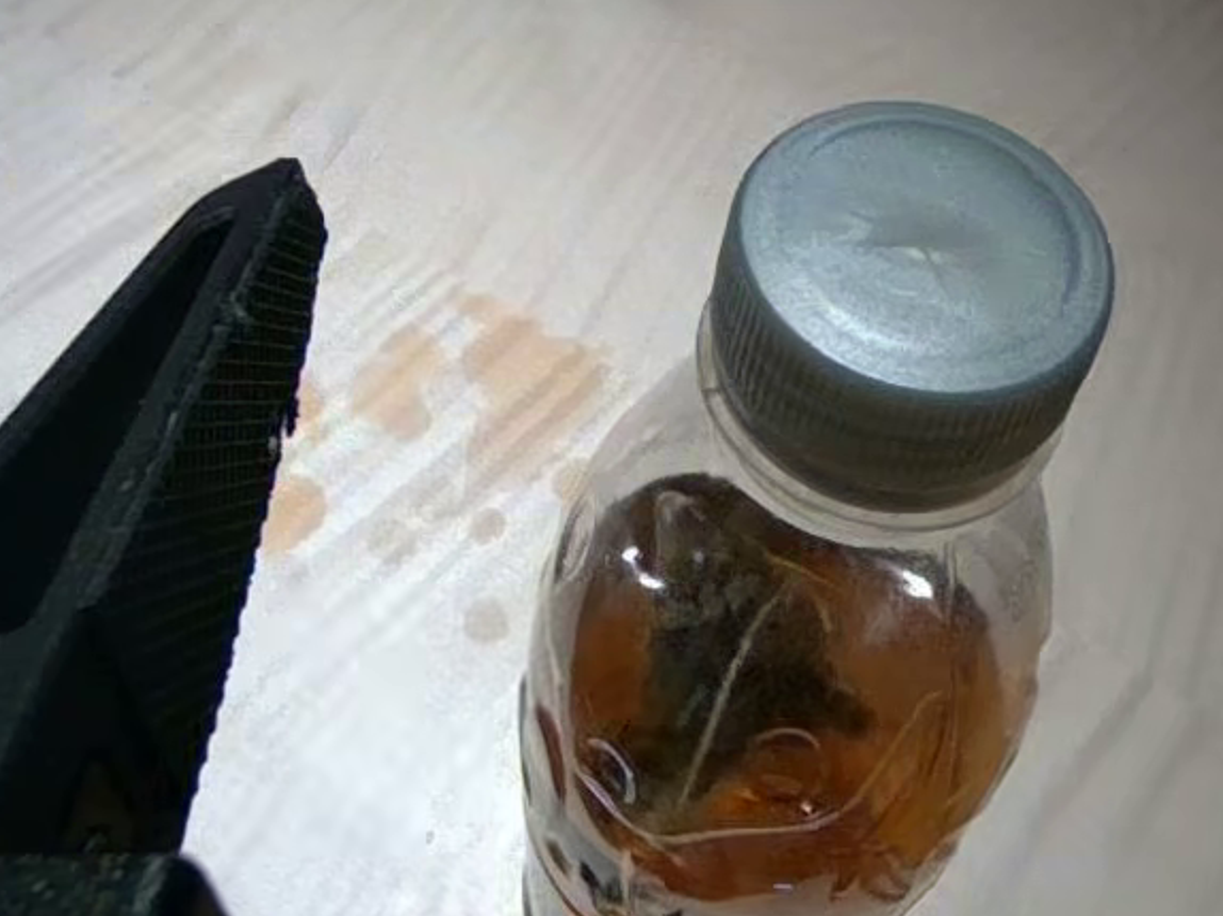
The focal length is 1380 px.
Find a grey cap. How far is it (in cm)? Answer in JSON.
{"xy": [912, 299], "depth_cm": 10.5}
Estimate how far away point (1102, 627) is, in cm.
33.5
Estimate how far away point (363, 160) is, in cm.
41.4
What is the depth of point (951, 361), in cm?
10.2
